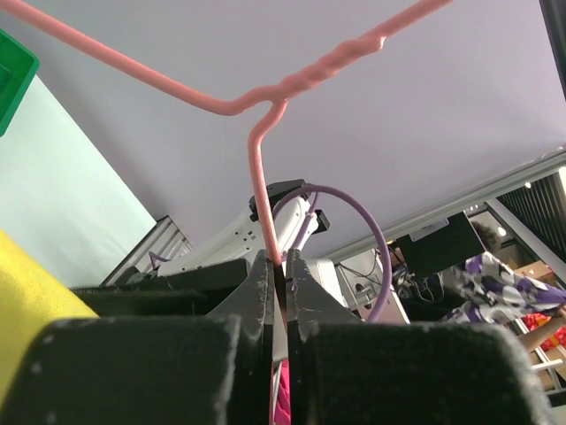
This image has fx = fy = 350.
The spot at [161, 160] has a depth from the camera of 0.860 m.
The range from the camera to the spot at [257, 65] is 0.739 m.
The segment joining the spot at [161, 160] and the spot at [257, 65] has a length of 0.333 m.
